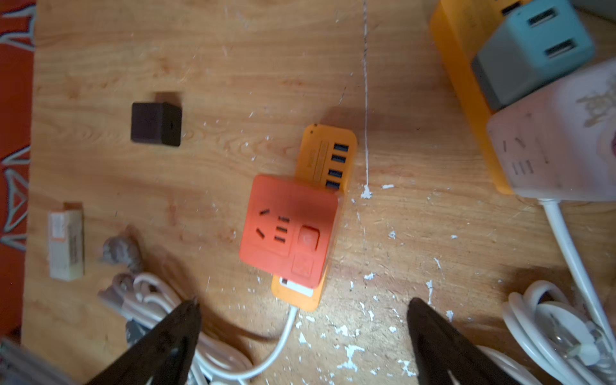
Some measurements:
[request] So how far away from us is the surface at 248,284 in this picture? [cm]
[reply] approximately 25.4 cm
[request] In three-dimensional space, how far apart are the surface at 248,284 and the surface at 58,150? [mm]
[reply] approximately 390 mm
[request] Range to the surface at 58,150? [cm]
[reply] approximately 35.5 cm
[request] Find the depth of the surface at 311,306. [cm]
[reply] approximately 19.7 cm
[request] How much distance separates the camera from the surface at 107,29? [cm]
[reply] approximately 32.0 cm
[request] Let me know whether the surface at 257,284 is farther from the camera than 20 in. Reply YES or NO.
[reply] NO
